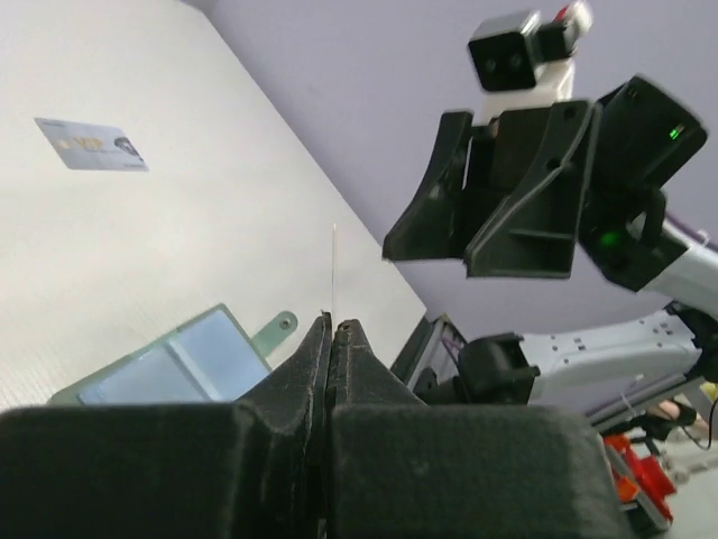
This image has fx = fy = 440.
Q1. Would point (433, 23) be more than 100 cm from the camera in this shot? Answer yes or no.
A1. no

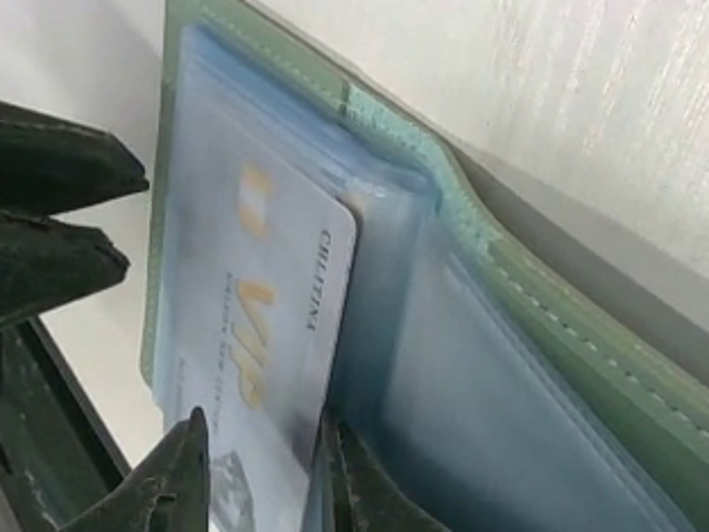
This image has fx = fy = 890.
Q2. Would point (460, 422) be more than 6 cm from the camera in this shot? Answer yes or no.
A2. yes

